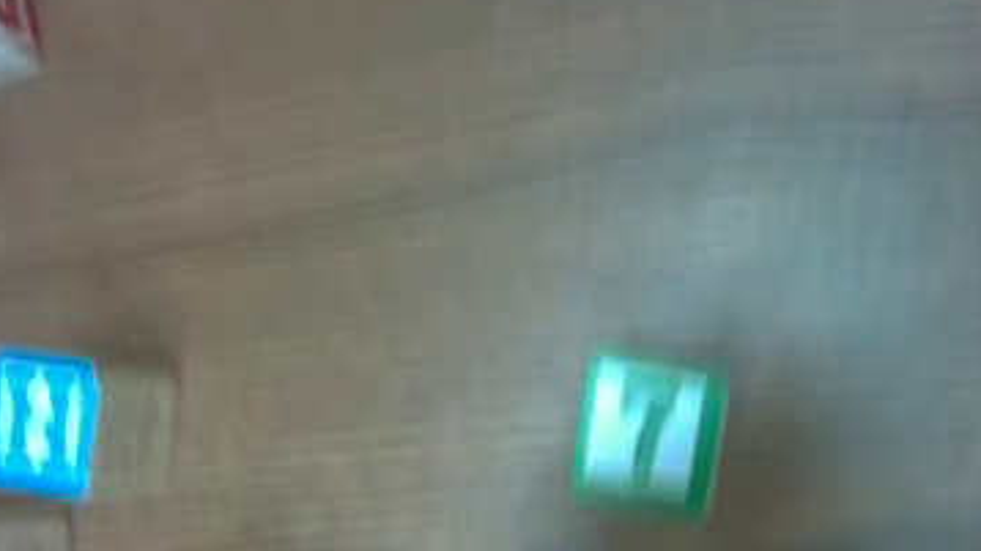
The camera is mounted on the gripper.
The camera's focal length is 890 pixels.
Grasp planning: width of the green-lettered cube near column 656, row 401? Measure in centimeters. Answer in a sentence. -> To fit around the green-lettered cube near column 656, row 401, the fingers should spread 2.9 cm.
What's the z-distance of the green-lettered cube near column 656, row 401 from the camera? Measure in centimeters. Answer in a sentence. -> The green-lettered cube near column 656, row 401 appears at a camera distance of 18.1 cm.
